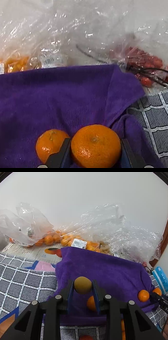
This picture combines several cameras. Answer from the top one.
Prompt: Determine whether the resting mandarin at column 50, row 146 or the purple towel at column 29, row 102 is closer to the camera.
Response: resting mandarin

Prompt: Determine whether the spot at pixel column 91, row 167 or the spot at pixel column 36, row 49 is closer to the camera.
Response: spot at pixel column 91, row 167

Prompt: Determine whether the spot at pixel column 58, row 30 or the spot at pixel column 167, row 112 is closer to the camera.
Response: spot at pixel column 167, row 112

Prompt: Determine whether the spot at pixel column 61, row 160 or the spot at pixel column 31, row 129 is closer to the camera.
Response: spot at pixel column 61, row 160

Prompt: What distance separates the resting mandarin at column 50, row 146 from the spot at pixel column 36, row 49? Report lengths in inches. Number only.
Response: 10.2

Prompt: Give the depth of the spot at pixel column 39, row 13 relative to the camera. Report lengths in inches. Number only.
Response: 12.4

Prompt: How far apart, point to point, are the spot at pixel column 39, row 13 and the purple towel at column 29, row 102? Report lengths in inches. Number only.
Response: 9.0

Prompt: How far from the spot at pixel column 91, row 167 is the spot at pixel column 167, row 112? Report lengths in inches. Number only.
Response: 6.0

